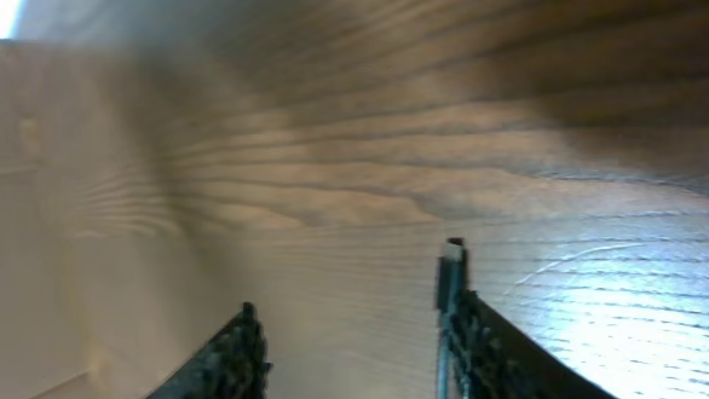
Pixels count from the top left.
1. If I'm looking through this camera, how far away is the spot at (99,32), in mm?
372 mm, roughly.
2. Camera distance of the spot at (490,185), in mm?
Maybe 152 mm.
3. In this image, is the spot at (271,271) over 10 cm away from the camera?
yes
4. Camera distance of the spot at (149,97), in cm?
The spot at (149,97) sits about 32.8 cm away.
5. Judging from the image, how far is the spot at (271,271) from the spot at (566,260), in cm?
~18.1 cm
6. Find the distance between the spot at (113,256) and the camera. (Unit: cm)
Around 49.7 cm.
